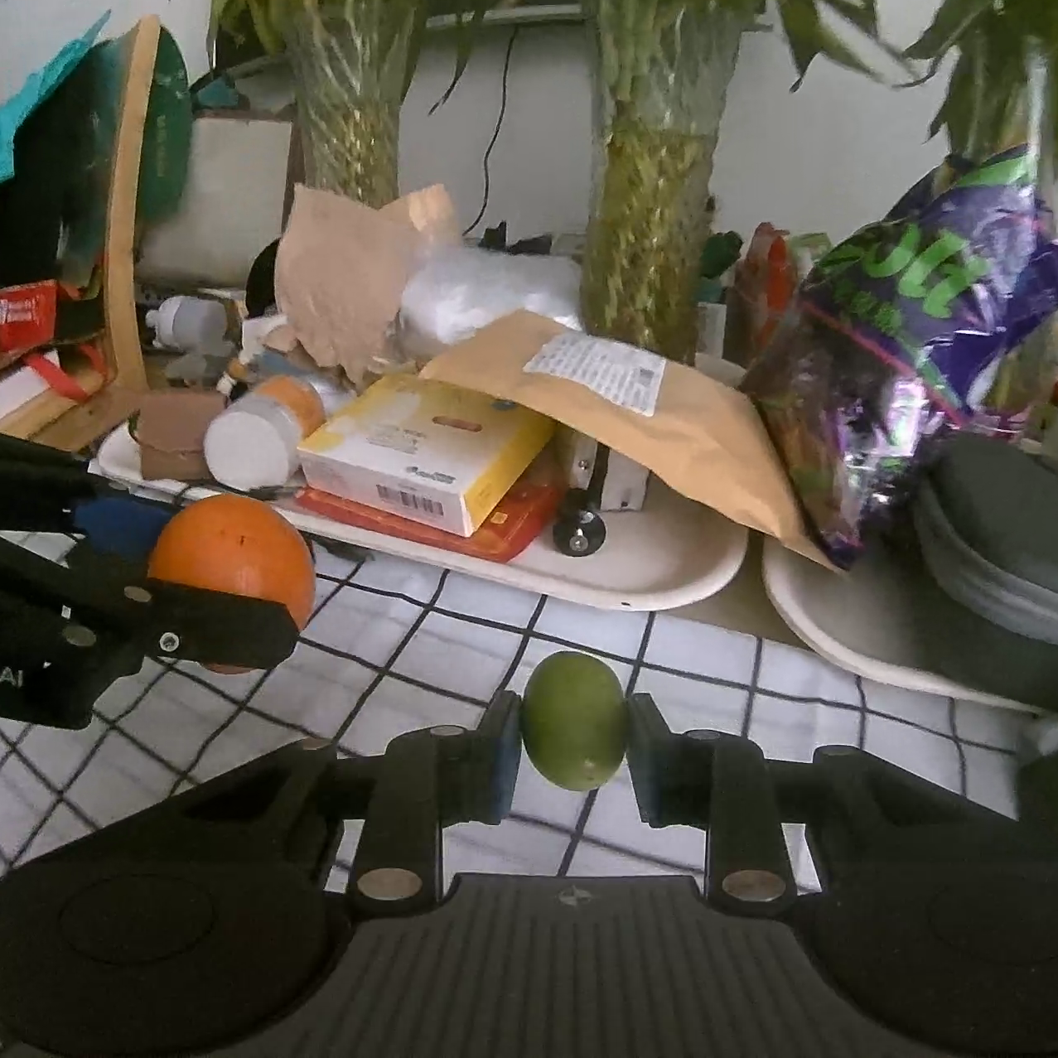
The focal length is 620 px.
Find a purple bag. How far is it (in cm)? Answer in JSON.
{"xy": [914, 355], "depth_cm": 23.2}
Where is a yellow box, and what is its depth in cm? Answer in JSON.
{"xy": [425, 458], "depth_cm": 29.5}
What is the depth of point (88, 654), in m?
0.085
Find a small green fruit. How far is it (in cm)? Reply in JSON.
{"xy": [574, 721], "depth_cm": 12.7}
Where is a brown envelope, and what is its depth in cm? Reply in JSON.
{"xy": [649, 413], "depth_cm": 25.8}
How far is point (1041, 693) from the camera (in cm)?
19.0
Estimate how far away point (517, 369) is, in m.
0.253
